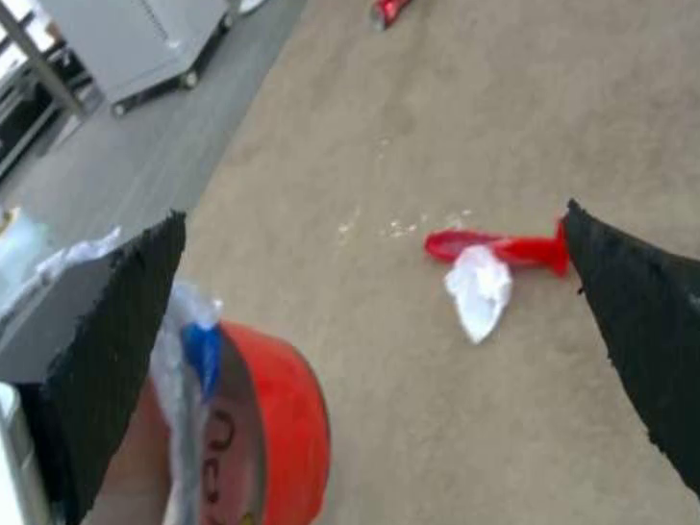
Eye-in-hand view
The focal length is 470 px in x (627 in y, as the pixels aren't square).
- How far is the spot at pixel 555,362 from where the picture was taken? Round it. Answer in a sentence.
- It's 57 centimetres away.
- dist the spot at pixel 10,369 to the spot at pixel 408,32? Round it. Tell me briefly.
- ~115 centimetres
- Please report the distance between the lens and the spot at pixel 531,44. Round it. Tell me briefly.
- Depth: 87 centimetres.
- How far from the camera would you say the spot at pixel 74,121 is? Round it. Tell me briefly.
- Looks like 235 centimetres.
